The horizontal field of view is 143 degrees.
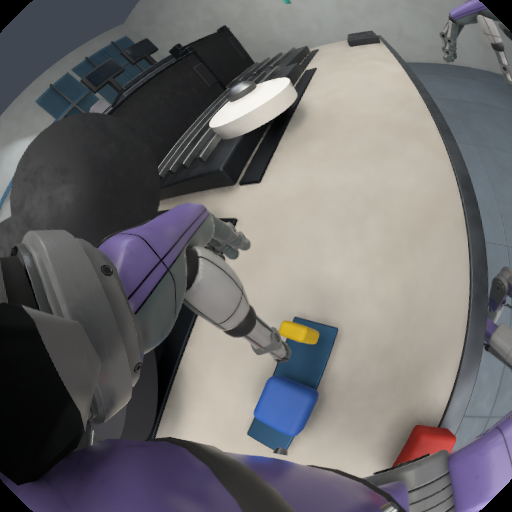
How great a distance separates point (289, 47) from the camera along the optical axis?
2456mm

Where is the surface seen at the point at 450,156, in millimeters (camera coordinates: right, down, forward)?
(433, -222, 268)

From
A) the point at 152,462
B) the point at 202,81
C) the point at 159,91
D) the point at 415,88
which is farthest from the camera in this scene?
the point at 202,81

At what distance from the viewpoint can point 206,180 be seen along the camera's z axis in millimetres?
632

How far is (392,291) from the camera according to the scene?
0.875 feet

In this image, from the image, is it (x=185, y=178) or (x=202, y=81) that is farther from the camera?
(x=202, y=81)

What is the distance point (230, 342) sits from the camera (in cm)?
38.1

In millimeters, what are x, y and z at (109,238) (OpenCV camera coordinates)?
(-57, -7, 66)

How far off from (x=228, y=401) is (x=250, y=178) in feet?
1.863

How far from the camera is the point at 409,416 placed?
16.5 centimetres

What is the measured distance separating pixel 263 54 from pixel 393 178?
15.306 feet

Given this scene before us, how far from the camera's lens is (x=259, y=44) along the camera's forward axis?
2534mm

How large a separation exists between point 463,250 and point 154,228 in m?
0.409

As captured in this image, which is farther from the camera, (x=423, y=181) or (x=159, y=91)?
(x=159, y=91)

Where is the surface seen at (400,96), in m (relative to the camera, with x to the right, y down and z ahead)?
(0.492, -0.543, 0.419)

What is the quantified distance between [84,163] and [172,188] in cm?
43.6

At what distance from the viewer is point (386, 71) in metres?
0.519

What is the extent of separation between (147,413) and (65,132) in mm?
661

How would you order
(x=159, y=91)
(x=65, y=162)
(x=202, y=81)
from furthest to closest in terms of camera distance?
(x=202, y=81) → (x=159, y=91) → (x=65, y=162)

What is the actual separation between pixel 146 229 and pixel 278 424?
0.297 meters

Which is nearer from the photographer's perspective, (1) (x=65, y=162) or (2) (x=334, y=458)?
(2) (x=334, y=458)

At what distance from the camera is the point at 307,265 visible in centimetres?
36.9

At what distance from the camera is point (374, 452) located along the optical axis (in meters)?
0.161
